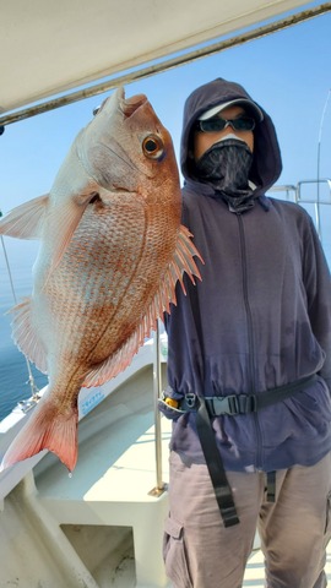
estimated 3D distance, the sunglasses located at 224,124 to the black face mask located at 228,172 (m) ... 0.11
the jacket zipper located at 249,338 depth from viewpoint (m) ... 1.39
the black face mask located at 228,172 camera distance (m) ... 1.50
